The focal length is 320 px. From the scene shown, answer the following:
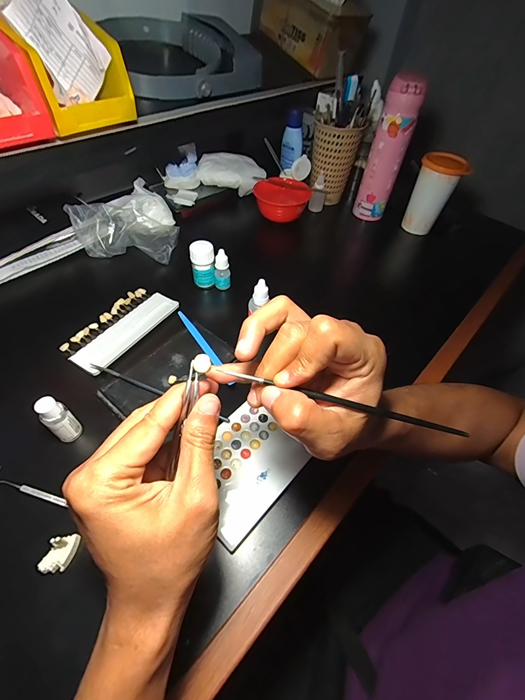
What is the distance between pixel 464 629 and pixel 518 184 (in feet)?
3.210

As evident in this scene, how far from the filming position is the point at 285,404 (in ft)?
0.600

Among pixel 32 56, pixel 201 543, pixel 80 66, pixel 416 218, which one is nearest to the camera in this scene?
pixel 201 543

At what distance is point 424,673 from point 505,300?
3.761 feet

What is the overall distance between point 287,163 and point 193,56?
9.34 inches

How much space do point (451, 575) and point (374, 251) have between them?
644 millimetres

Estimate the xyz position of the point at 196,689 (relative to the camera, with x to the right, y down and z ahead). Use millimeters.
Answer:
(-47, 239, 224)

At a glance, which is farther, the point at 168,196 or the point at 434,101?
the point at 434,101

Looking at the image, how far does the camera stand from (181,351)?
397 millimetres

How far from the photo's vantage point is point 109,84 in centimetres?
38.1

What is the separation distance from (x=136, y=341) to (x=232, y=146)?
0.581 metres

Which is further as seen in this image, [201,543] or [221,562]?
[221,562]

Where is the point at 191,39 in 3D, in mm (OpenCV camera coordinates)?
(-118, -519, 531)

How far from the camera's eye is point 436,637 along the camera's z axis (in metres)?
0.323

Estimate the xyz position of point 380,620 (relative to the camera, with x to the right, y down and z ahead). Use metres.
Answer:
(0.154, 0.352, 0.413)

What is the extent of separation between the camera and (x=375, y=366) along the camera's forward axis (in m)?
0.194

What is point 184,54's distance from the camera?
1.817ft

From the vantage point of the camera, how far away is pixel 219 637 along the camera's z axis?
0.244m

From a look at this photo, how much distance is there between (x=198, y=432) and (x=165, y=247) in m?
0.413

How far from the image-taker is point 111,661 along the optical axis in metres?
0.159

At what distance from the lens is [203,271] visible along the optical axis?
1.537ft

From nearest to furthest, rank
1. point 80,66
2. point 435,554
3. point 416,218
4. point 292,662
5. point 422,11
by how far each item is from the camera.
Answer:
point 80,66 → point 292,662 → point 435,554 → point 416,218 → point 422,11

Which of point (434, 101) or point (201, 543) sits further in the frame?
point (434, 101)
